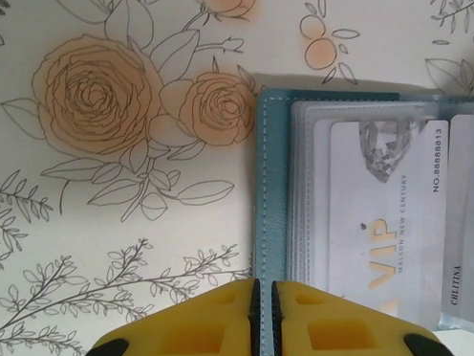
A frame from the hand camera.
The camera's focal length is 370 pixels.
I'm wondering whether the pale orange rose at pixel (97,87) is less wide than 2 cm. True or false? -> False
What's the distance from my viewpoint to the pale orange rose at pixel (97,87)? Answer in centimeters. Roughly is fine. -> 12 cm.
